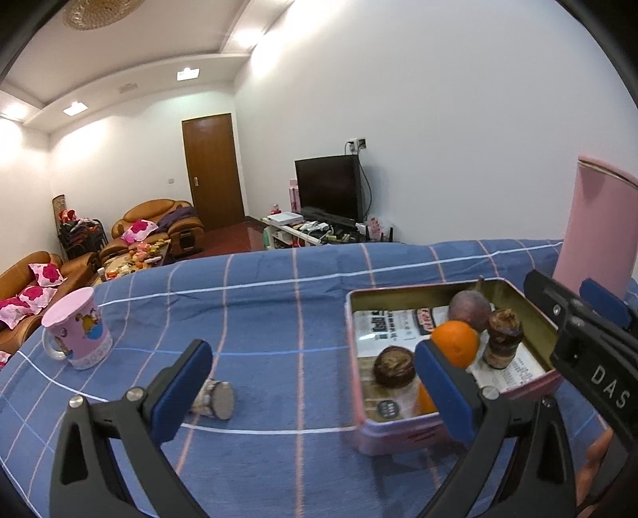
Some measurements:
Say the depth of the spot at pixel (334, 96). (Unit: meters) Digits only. 1.496
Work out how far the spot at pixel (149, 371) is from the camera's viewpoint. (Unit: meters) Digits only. 0.211
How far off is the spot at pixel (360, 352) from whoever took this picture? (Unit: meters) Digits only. 0.225
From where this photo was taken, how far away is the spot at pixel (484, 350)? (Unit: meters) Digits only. 0.186
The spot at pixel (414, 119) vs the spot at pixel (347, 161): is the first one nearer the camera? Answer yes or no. Yes
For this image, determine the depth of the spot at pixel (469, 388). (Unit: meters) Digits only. 0.066
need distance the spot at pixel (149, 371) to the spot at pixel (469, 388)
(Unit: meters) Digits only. 0.285
